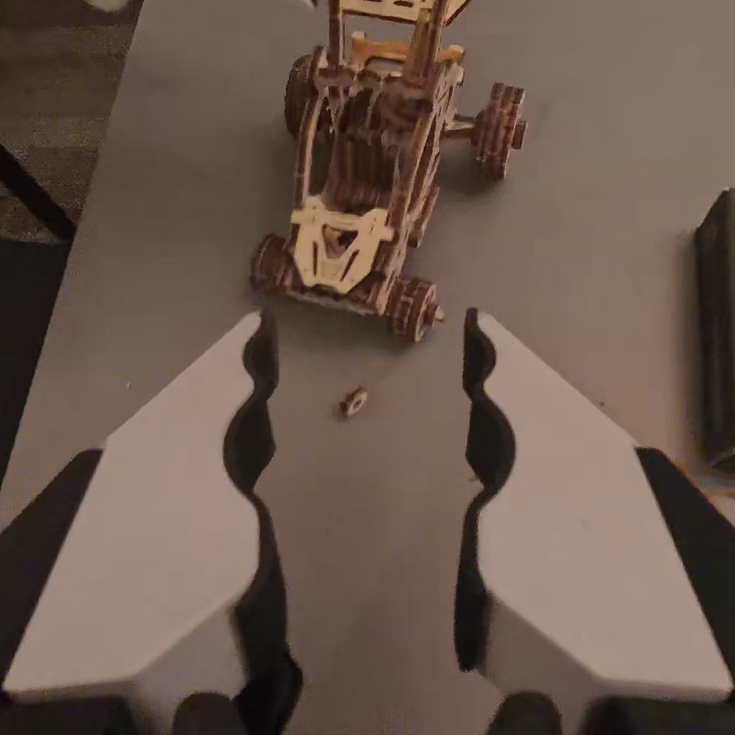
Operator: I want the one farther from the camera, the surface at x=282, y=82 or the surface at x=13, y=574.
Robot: For the surface at x=282, y=82 versus the surface at x=13, y=574, the deeper object is the surface at x=282, y=82.
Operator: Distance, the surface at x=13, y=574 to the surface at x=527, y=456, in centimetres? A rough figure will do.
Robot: The estimated distance from the surface at x=527, y=456 to the surface at x=13, y=574 is 7 centimetres.
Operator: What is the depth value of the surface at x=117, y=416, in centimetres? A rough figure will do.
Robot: The distance from the camera to the surface at x=117, y=416 is 23 centimetres.
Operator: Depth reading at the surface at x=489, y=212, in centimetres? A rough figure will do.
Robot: Along the camera's viewing axis, the surface at x=489, y=212 is 25 centimetres out.
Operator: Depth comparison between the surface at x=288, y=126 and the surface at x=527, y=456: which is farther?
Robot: Measured from the camera, the farther of the surface at x=288, y=126 and the surface at x=527, y=456 is the surface at x=288, y=126.
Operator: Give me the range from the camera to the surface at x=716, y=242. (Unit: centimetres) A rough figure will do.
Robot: The surface at x=716, y=242 appears at a camera distance of 21 centimetres.
